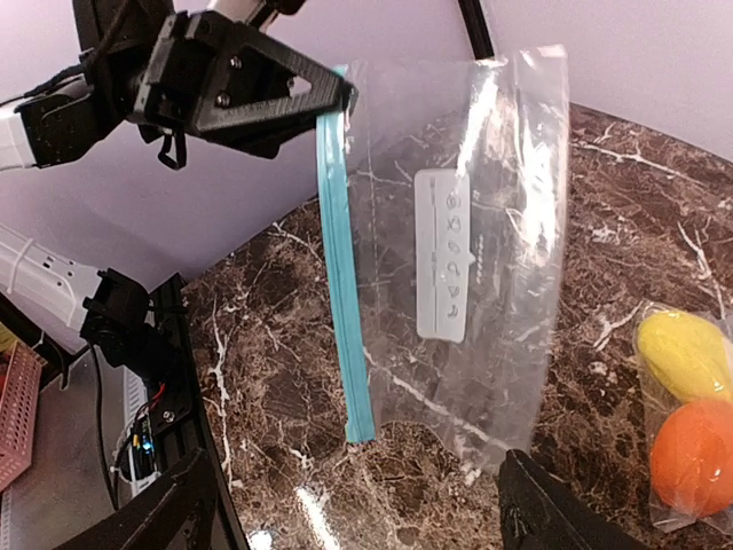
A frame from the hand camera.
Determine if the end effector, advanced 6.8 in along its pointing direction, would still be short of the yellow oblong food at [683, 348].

no

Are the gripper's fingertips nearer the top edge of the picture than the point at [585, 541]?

yes

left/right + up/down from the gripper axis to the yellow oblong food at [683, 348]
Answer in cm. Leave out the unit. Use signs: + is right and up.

(+22.6, -4.6)

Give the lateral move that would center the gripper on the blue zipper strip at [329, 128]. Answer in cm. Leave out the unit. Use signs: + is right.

-1.3

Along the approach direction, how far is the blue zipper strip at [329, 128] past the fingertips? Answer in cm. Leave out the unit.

11.7

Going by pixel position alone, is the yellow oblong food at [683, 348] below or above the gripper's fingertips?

above

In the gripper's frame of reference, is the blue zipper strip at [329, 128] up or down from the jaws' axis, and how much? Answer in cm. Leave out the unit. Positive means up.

+7.4

